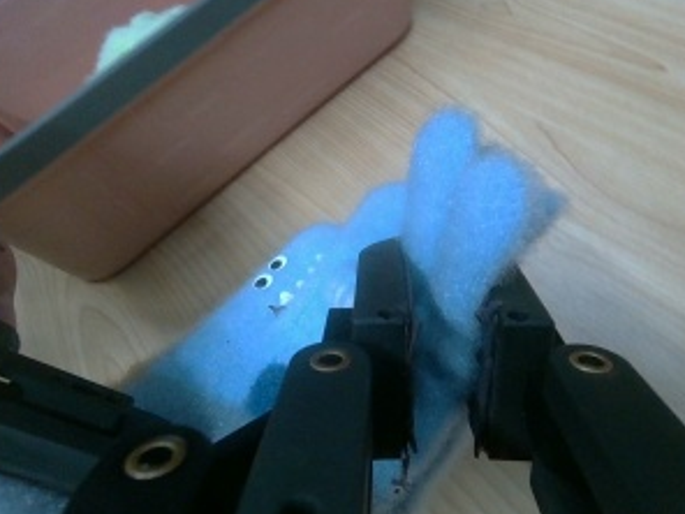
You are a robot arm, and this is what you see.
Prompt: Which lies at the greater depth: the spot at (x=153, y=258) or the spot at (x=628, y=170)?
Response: spot at (x=153, y=258)

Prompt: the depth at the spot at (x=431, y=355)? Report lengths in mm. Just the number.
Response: 92

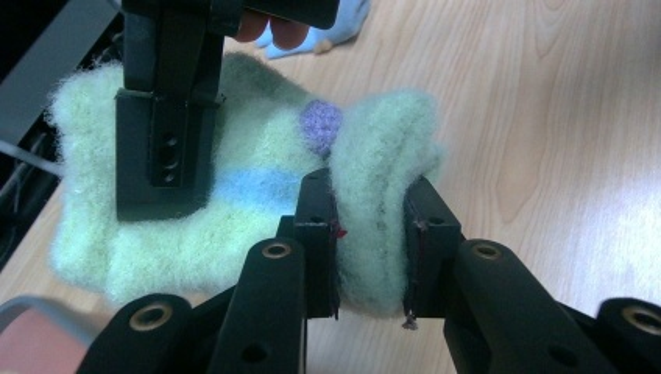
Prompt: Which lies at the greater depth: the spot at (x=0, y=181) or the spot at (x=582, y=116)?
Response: spot at (x=0, y=181)

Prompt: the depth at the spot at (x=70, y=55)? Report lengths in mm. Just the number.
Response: 1331

